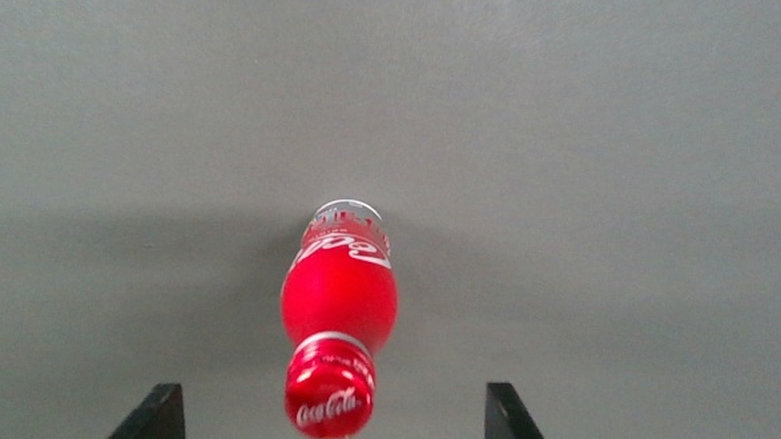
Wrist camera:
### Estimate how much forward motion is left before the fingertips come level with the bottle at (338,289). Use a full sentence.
In the gripper's forward direction, the gap from the tips to the bottle at (338,289) measures 2.5 cm.

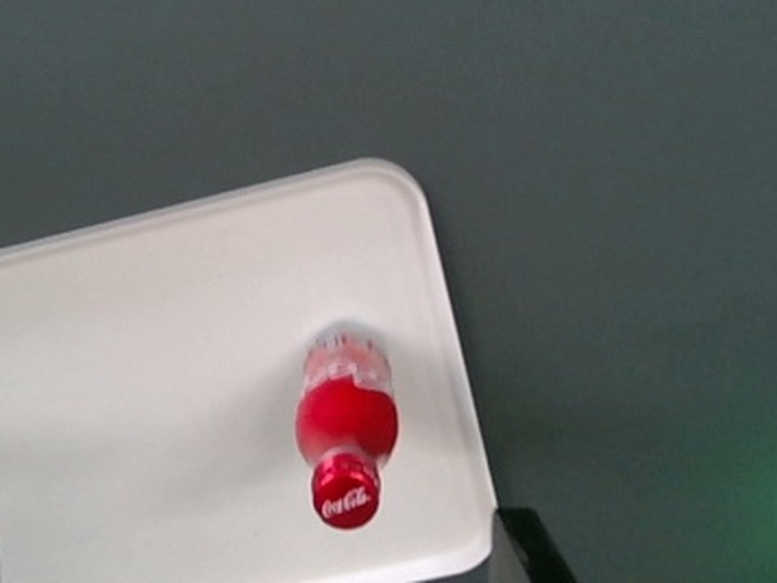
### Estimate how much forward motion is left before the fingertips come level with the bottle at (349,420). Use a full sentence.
In the gripper's forward direction, the gap from the tips to the bottle at (349,420) measures 24.5 cm.

